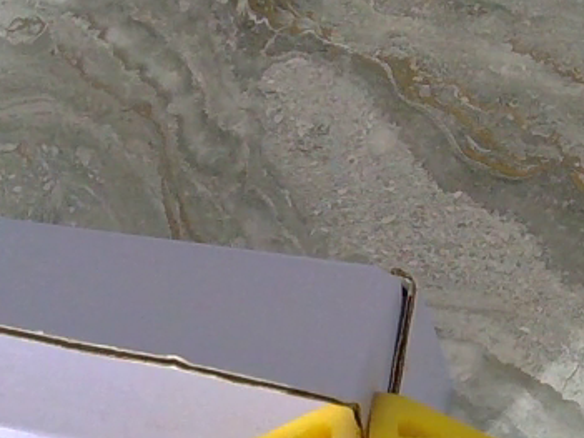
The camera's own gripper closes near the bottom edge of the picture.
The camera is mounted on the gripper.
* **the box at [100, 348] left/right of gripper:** left
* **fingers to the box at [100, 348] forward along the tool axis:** 0.6 inches
